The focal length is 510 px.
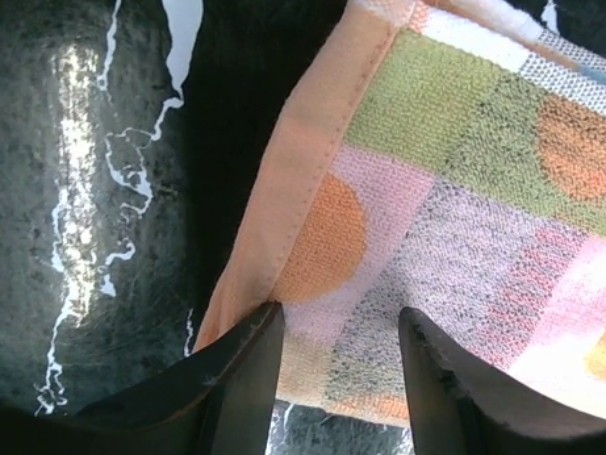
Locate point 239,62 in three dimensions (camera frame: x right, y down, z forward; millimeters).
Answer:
(-15, -39, 124)

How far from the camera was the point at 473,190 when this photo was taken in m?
0.14

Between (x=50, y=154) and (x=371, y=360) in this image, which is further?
(x=371, y=360)

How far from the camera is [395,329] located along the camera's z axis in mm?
158

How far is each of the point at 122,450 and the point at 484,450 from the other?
4.4cm

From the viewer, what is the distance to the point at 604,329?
0.17m

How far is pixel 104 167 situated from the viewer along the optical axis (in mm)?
129

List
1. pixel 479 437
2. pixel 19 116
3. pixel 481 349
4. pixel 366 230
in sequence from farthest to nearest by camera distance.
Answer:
pixel 481 349 > pixel 366 230 > pixel 19 116 > pixel 479 437

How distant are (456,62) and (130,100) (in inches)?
3.09

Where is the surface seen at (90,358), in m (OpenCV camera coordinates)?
(-0.061, 0.038, 0.150)

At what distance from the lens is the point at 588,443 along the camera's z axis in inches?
1.53

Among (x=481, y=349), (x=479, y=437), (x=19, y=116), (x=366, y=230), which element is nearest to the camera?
(x=479, y=437)

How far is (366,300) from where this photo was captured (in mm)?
152

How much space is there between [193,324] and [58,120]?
0.210ft

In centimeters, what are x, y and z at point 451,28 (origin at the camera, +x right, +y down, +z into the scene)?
(3.5, -4.7, 12.0)

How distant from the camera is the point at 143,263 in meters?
0.14

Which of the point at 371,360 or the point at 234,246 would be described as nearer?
the point at 234,246

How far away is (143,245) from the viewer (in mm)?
139

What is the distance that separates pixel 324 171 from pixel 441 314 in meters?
0.06

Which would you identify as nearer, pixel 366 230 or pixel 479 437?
pixel 479 437

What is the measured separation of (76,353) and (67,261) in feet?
0.10

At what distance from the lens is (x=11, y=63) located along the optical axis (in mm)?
118

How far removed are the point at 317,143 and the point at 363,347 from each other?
0.221 ft
